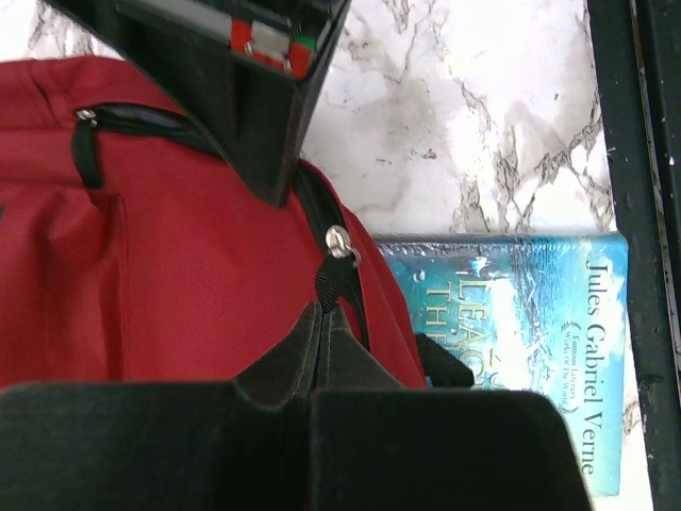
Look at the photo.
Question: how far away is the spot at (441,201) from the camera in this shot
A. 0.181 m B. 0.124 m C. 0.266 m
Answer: C. 0.266 m

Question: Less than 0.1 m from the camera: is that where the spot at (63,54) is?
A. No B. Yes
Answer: A. No

